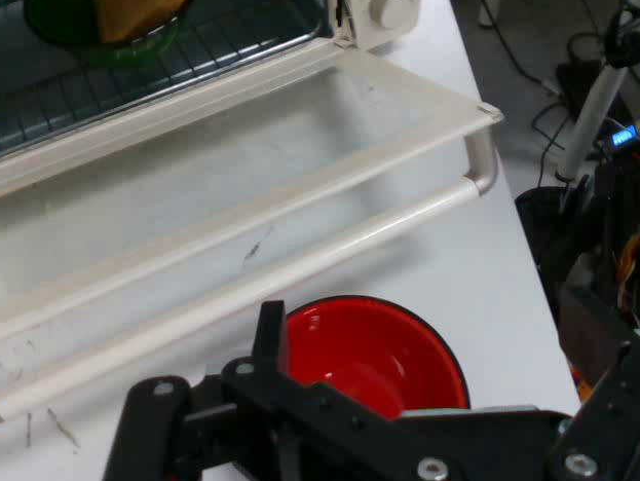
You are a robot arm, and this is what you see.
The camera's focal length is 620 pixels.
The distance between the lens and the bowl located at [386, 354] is 46.7cm.
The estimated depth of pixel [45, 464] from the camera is 46.4cm.
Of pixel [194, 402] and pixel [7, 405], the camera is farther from pixel [7, 405].
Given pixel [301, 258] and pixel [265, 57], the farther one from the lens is pixel [265, 57].
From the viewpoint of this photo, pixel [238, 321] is 50.8cm away.
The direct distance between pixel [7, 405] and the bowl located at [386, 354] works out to 25.3cm.
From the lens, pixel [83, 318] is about 52.3cm away.
